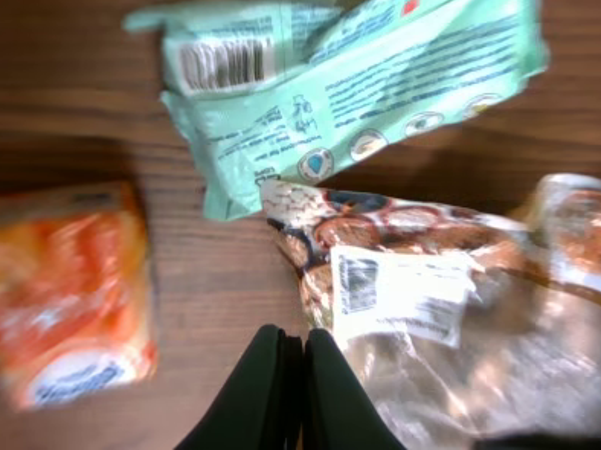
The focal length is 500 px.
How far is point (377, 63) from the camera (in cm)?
14.5
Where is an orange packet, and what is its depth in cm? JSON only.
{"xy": [49, 246], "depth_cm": 15.3}
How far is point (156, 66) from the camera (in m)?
0.16
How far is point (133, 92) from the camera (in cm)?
16.3
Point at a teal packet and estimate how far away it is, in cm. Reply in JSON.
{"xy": [316, 69], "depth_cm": 14.4}
